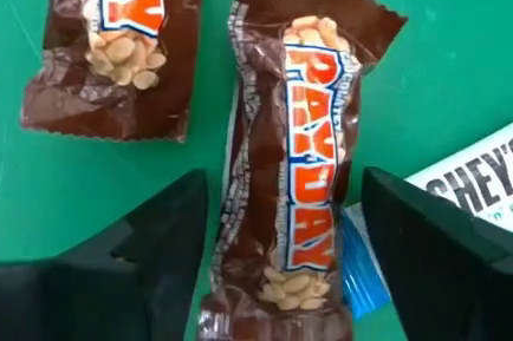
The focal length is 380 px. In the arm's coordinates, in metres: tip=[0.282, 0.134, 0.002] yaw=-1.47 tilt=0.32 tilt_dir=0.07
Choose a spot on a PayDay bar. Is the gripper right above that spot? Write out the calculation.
PayDay bar: at (286, 146)
Where the gripper would land: (283, 192)
Offset right in the picture ≈ -0.001 m
Offset up in the picture ≈ 0.015 m
Picture right, in the arm's axes = (cos(yaw), sin(yaw)) = (cos(-1.47), sin(-1.47)) = (0.101, -0.995)
Picture up, in the arm's axes = (-sin(yaw), cos(yaw)) = (0.995, 0.101)
Move = offset right × picture right + offset up × picture up = -0.001 × (0.101, -0.995) + 0.015 × (0.995, 0.101) = (0.015, 0.003) m
Target = tip + move = (0.282, 0.134) + (0.015, 0.003) = (0.297, 0.137) m
Distance to move = √(0.015² + 0.003²) = 0.015 m
Lined up (within 0.02 m)? 0.015 < 0.02, so yes
